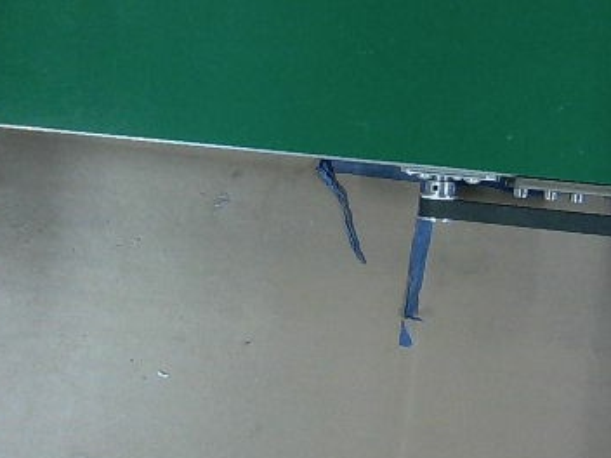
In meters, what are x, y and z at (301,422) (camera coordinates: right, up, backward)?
(-0.002, -0.114, -0.476)

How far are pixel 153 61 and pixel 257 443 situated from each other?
227mm

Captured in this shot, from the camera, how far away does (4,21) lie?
400 mm

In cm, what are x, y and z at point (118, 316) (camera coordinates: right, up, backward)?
(-10.8, -5.1, -47.7)

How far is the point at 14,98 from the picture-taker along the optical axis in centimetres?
40.0

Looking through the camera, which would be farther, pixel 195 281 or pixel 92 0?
pixel 195 281

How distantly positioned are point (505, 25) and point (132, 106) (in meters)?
0.184

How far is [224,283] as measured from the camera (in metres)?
0.473

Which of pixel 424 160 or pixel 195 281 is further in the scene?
pixel 195 281

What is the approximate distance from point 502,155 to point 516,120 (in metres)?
0.018

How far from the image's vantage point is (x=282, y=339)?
47.3 centimetres

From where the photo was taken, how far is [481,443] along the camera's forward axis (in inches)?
18.57

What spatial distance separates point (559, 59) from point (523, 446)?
22.9 centimetres

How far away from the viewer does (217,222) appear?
47.0 cm

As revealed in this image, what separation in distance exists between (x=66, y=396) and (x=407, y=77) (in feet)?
0.887

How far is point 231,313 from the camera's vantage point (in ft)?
1.554

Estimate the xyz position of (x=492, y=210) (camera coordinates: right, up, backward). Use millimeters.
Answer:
(95, 9, -408)

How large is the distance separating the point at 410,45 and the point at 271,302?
0.559 ft

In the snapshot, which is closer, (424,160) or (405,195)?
(424,160)

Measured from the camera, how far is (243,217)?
18.49 inches

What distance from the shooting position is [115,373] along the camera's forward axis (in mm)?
480
